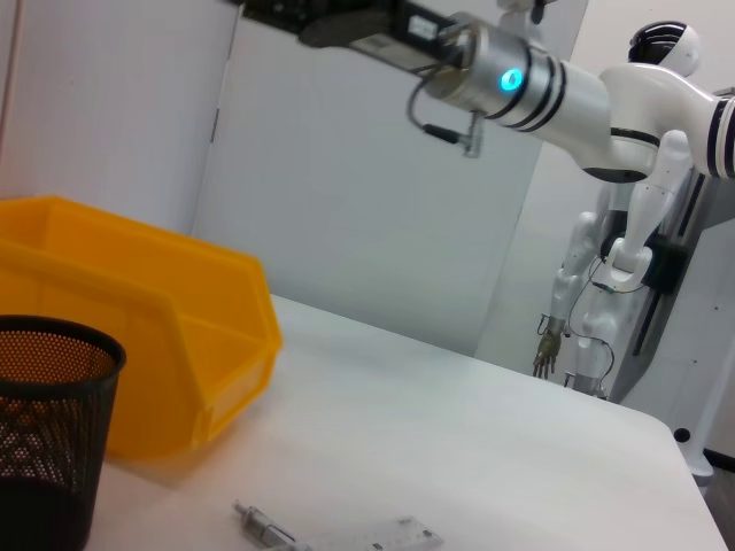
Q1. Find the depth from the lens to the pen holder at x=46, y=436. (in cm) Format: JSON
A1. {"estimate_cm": 31.7}

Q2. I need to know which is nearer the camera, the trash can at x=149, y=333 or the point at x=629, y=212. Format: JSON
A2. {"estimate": "trash can at x=149, y=333"}

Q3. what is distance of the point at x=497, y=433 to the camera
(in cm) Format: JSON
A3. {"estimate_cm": 64.2}

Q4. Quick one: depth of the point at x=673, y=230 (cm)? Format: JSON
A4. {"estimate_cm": 198.1}

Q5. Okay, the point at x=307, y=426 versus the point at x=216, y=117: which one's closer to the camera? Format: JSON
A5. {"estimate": "point at x=307, y=426"}

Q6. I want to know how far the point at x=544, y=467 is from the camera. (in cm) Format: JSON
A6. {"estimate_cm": 60.0}

